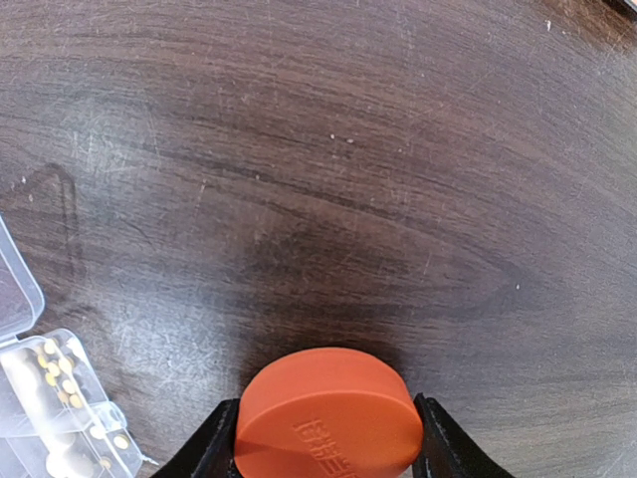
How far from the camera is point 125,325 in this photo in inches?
3.68

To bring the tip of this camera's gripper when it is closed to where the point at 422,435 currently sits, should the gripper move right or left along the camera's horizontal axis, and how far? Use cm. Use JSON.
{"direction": "right", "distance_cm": 2.4}

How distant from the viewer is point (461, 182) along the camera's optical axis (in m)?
0.099

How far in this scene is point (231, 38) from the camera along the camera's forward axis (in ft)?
0.295

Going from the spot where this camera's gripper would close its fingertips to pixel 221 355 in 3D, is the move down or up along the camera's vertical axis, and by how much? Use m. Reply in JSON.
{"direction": "up", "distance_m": 0.018}

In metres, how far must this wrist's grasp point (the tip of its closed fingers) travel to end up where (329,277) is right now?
0.043

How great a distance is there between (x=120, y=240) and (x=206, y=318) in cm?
3.6

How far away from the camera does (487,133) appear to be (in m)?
0.099

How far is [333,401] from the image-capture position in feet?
0.230

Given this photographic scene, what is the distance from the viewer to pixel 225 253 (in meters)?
0.095

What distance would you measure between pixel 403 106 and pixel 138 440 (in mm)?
148

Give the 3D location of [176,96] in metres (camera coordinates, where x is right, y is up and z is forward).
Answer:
(-0.045, 0.043, 0.090)

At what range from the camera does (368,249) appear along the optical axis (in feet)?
0.322

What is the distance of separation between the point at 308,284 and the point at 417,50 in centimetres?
8.2

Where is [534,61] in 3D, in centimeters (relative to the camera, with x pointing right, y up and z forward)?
(8.0, 6.7, 9.9)

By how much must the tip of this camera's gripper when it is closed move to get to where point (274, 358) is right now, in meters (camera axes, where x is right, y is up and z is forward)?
(-0.017, 0.017, 0.006)

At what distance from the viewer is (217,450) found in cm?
6.7

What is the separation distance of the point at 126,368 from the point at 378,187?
0.101 m

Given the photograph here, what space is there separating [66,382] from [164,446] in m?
0.043

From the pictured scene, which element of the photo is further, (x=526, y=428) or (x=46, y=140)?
(x=526, y=428)

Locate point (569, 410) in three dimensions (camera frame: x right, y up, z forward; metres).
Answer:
(0.113, -0.080, 0.111)

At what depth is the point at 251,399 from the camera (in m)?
0.078

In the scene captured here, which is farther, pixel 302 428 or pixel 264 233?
pixel 264 233

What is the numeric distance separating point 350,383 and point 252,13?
0.110 metres

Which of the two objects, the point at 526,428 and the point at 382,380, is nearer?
the point at 382,380
